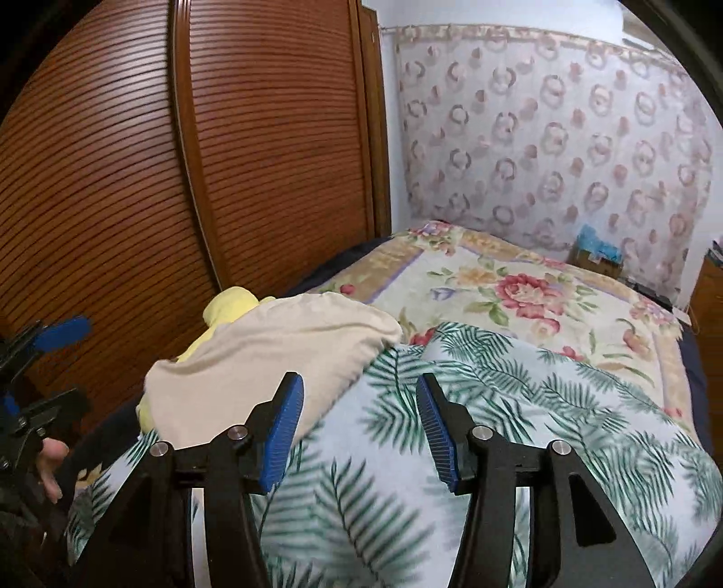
Say the depth of pixel column 232, row 366. [m] Answer in JSON.
=> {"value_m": 0.238}
How far is pixel column 489, row 183 from pixel column 232, row 366 (m)? Answer in JSON.
=> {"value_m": 1.886}
What's the camera depth reading for pixel column 466, row 472 (m)? Answer in JSON.
=> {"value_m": 0.064}
what is distance of pixel column 356, row 229 to the camera
[m] Answer in JSON.
=> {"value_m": 1.138}
From this vantage point, how far off is pixel column 328, row 251 (m)? Answer in JSON.
=> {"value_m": 1.046}
Could you tell me how far apart pixel column 499, row 183 and pixel column 356, row 229 really are (m)? Answer in JSON.
=> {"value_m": 1.117}
distance from pixel column 586, row 438 to pixel column 328, row 251 (m)? Answer in JSON.
=> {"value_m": 0.986}
How much distance separates the camera from pixel column 489, row 183 (m)? Answer in JSON.
=> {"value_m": 1.603}
